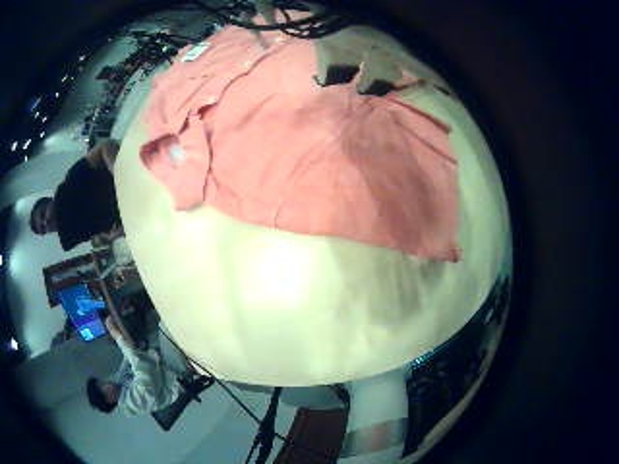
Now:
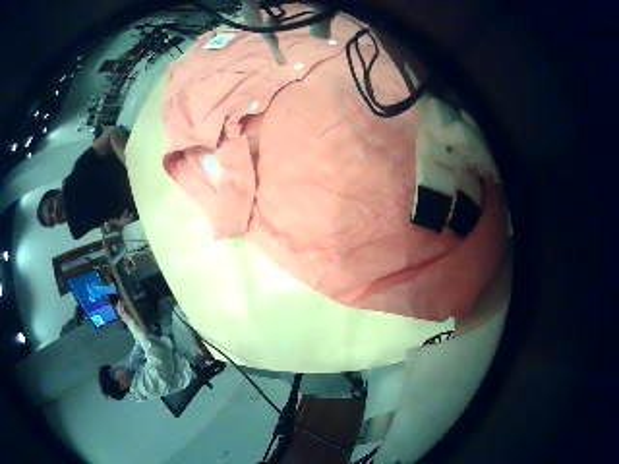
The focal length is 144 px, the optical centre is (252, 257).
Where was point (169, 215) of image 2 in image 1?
[149, 233]
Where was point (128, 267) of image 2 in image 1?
[117, 282]
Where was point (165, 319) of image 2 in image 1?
[152, 335]
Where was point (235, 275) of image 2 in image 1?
[206, 291]
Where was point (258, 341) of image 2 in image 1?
[233, 354]
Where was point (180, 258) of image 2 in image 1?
[160, 274]
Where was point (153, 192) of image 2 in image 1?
[136, 210]
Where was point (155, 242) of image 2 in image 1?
[138, 258]
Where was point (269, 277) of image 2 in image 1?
[236, 293]
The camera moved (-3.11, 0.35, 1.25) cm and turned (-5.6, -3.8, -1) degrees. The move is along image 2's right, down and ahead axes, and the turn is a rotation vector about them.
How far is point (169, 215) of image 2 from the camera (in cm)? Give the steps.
Match in image 1: (149, 233)
Lens distortion: too large to triangulate
Depth: about 25.1 cm
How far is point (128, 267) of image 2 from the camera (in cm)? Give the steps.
Match in image 1: (117, 282)
Lens distortion: too large to triangulate
Depth: about 212.1 cm
